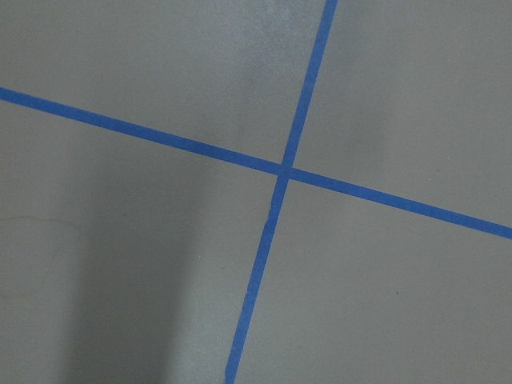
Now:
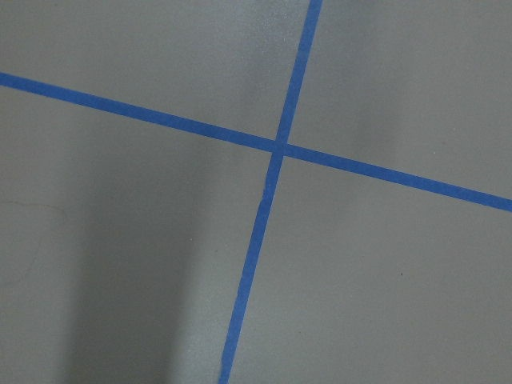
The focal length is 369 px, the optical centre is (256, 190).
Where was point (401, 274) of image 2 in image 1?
[397, 293]
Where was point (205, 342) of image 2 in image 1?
[209, 354]
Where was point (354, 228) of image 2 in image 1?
[353, 249]
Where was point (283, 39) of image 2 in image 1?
[291, 70]
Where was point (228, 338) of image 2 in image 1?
[232, 351]
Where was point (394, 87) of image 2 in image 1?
[393, 117]
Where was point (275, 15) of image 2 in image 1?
[284, 47]
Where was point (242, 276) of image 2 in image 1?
[247, 292]
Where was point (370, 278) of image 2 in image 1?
[368, 297]
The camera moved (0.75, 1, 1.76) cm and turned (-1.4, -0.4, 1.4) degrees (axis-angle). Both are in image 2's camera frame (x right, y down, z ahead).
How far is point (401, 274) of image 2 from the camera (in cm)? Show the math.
Same point in image 1: (397, 293)
Lens distortion: small
Corrected for the turn = (397, 293) rotated by (1.4, 0.4, -1.4) degrees = (401, 280)
Parallax in y = 280 - 274 = 6 px, too small to triangulate
Depth ≈ 31.3 cm
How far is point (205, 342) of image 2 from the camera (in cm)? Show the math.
Same point in image 1: (209, 354)
Lens distortion: small
Corrected for the turn = (209, 354) rotated by (1.4, 0.4, -1.4) degrees = (216, 344)
Parallax in x = 216 - 205 = 11 px
Pixels from centre = 216 - 256 = -40 px
Depth = (focal length * move right - pixels from centre * move ahead) / parallax = (369 * 0.75 - (-40) * 1.76) / 11 = (276.75 - (-70.4)) / 11 = 347.15 / 11 = 31.6 cm
